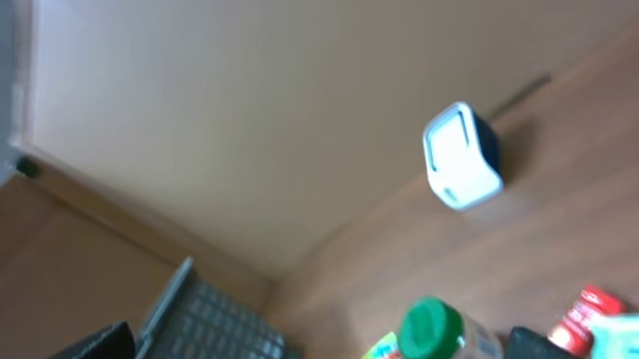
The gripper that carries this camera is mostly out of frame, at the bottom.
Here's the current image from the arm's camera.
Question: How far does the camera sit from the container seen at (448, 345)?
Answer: 341 mm or so.

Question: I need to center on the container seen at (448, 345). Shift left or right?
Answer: It's right for the container seen at (448, 345).

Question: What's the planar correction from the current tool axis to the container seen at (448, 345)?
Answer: You'd move 113 mm right and 187 mm down.

